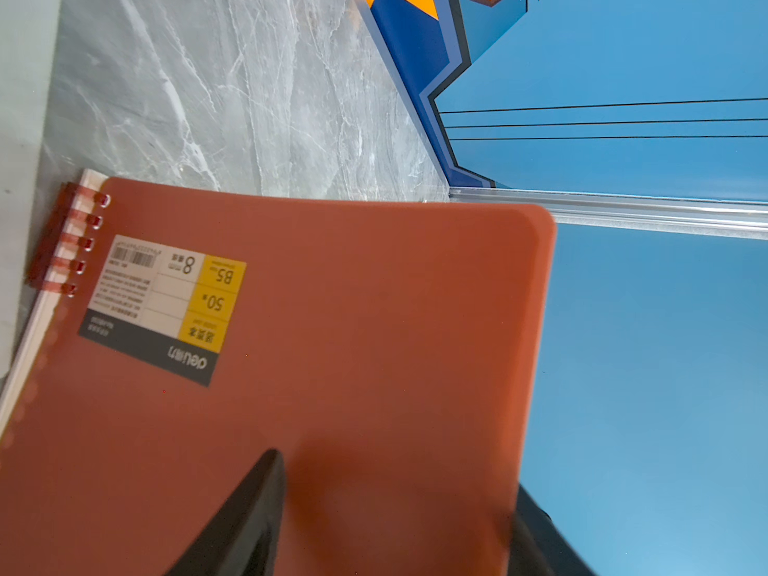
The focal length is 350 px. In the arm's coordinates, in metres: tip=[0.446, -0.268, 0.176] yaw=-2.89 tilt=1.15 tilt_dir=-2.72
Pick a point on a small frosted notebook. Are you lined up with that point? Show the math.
Small frosted notebook: pixel (324, 330)
Where the gripper would land if it went straight down: (64, 345)
Error right in the picture ≈ 0.006 m
Error up in the picture ≈ 0.031 m
Picture right, in the arm's axes = (cos(yaw), sin(yaw)) = (cos(-2.89), sin(-2.89)) = (-0.969, -0.249)
Picture up, in the arm's axes = (-sin(yaw), cos(yaw)) = (0.249, -0.969)
Move = error right × picture right + error up × picture up = 0.006 × (-0.969, -0.249) + 0.031 × (0.249, -0.969) = (0.002, -0.032) m
Target = tip + move = (0.446, -0.268) + (0.002, -0.032) = (0.448, -0.300) m
Distance to move = √(0.002² + (-0.032)²) = 0.032 m
Lined up (within 0.02 m)? 0.032 ≥ 0.02, so no
